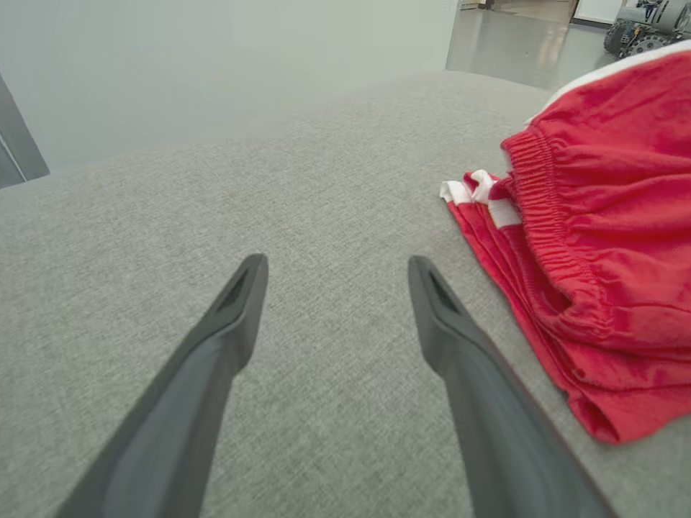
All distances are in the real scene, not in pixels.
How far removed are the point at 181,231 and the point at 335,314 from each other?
0.340ft

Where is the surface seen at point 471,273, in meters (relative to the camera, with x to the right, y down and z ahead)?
(0.064, 0.008, 0.184)

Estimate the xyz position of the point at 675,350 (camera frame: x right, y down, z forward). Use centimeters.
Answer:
(12.6, 3.5, 13.7)

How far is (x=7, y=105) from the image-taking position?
1.393ft

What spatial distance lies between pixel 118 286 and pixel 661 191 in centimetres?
25.6

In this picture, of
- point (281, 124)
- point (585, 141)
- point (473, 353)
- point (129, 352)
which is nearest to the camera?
point (473, 353)

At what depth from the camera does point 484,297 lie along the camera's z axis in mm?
173

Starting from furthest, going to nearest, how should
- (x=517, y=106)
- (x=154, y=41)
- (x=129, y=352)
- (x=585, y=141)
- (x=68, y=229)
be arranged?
(x=154, y=41) → (x=517, y=106) → (x=68, y=229) → (x=585, y=141) → (x=129, y=352)

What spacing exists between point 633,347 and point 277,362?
0.138 meters

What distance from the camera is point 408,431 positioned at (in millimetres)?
126

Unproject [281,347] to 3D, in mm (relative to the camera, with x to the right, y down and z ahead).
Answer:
(-26, 36, 144)

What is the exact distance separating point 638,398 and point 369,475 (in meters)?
0.106

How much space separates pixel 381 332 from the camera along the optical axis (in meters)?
0.153

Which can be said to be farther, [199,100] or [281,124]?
[199,100]

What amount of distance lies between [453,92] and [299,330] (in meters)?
0.397

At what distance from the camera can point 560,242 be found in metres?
0.165

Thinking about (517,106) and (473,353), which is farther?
(517,106)

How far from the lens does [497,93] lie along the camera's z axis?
44.0cm

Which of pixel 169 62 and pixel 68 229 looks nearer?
pixel 68 229

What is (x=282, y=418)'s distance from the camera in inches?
4.90

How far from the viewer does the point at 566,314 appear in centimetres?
14.9

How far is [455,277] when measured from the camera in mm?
181

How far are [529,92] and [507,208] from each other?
34.8 centimetres
